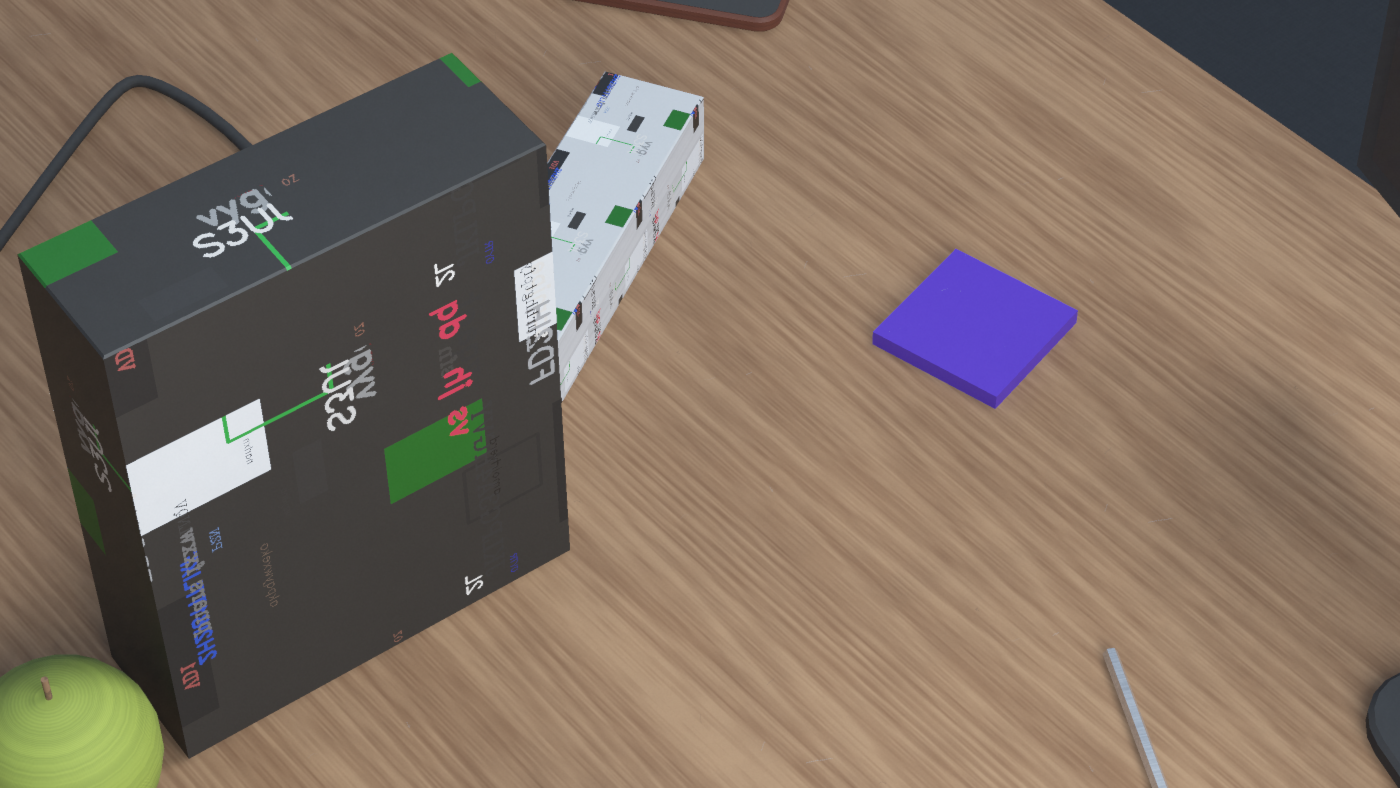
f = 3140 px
In this photo, of the tile at pixel <975, 328> and the box at pixel <310, 396>, the more distant one is the tile.
The 3D distance between the point at <1323, 196> and the box at pixel <310, 396> comes to 50 centimeters.
From the lens, the point at <44, 443> is about 125 centimeters away.
Weighing the point at <1323, 196> against the point at <75, 385> for camera distance, the nearer is the point at <75, 385>.
Of the pair the point at <254, 232> and the point at <1159, 116>, the one farther out is the point at <1159, 116>.
Measured from the camera, the point at <461, 233> is 106 centimeters away.
